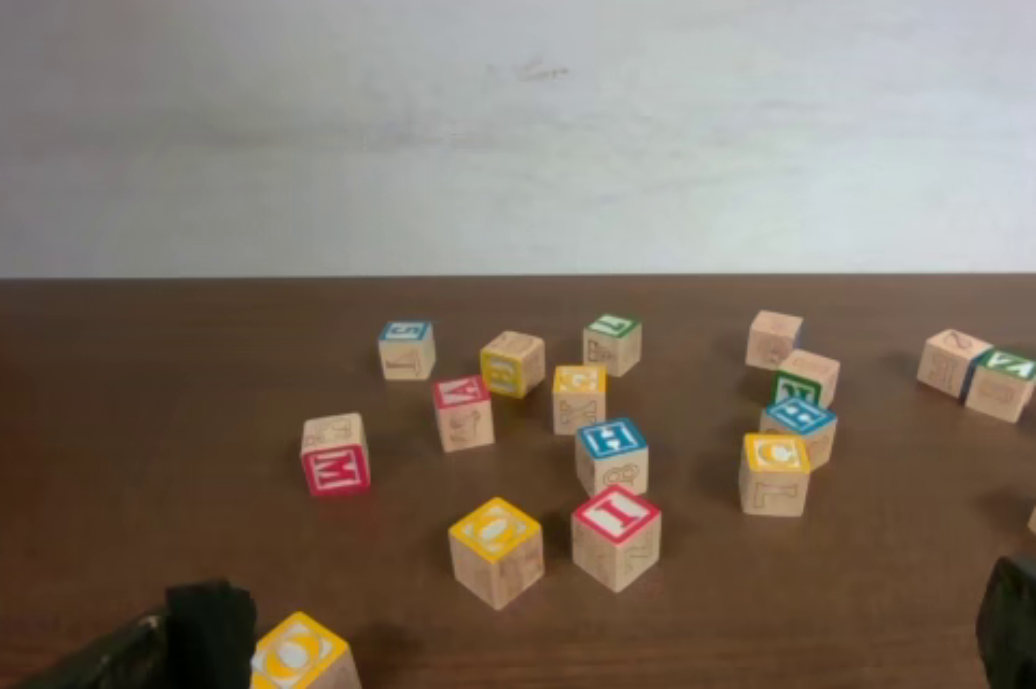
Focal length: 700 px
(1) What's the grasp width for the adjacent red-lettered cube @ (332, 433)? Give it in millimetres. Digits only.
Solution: 34
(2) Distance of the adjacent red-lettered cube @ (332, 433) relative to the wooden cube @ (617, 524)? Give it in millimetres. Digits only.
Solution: 167
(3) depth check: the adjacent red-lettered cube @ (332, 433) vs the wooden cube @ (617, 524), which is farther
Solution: adjacent red-lettered cube
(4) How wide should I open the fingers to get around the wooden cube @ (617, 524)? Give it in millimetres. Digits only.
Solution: 43
